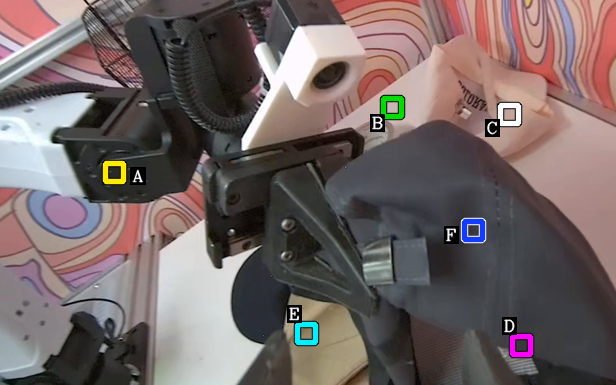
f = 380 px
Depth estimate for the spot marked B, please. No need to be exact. about 29 in
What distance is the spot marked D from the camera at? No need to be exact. about 5 in
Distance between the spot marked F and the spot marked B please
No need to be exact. about 25 in
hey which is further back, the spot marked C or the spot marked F the spot marked C
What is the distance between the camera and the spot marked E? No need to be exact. about 18 in
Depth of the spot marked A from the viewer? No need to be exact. about 12 in
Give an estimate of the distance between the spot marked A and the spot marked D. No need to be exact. about 11 in
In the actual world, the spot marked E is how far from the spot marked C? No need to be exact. about 15 in
